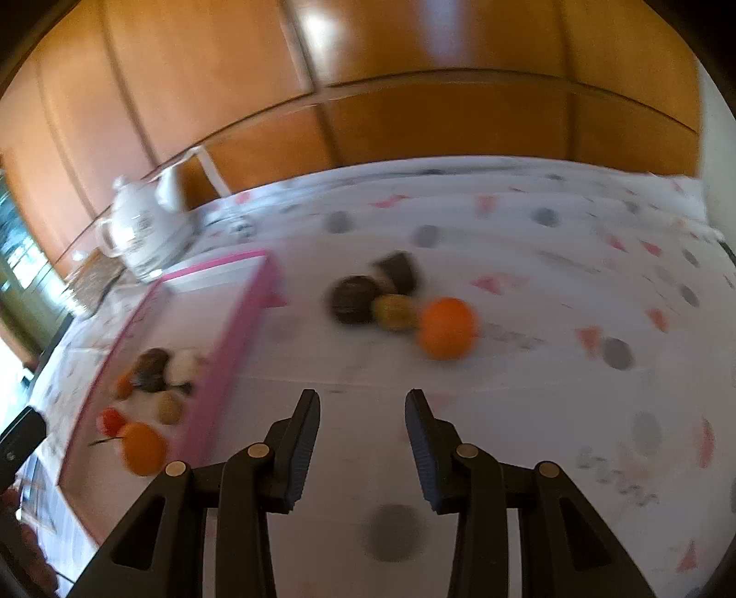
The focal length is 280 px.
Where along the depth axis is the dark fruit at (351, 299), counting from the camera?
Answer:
0.200 m
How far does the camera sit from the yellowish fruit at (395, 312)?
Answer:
0.185 m
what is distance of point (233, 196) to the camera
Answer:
0.421 m
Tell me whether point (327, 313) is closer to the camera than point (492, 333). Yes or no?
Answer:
no
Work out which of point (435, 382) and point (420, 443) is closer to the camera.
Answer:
point (420, 443)
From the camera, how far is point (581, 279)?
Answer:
0.187 m
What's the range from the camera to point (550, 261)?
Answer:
0.208 m
